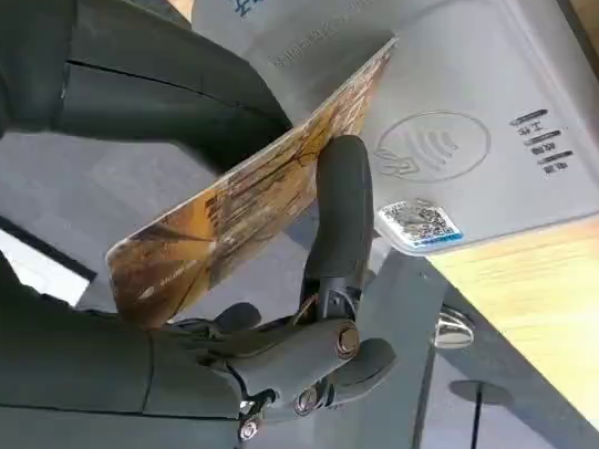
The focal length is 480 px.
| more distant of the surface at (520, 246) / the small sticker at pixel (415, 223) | surface at (520, 246) |
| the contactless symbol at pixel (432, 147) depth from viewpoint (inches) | 6 |
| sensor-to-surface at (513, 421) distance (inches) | 95 |
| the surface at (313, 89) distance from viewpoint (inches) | 5 |
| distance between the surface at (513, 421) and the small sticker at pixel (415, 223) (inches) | 104 |
